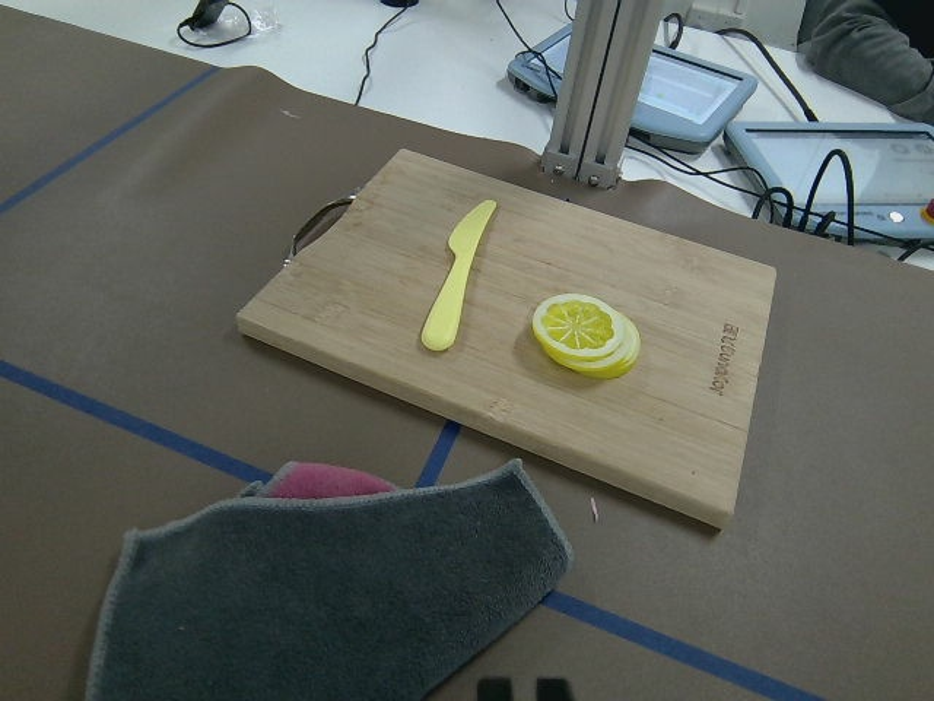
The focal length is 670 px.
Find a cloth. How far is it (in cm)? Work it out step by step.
Position in the image: (257, 598)
Opposite edges: (98, 629), (568, 566)
Size in the image = √((568 − 98)² + (629 − 566)²) = 474 px
True size ≈ 22.7 cm
Depth = focal length × true size / size in the image = 670 × 22.7 / 474 = 32.1 cm
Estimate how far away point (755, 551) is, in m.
0.38
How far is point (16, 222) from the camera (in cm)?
50.6
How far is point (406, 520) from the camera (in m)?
0.37
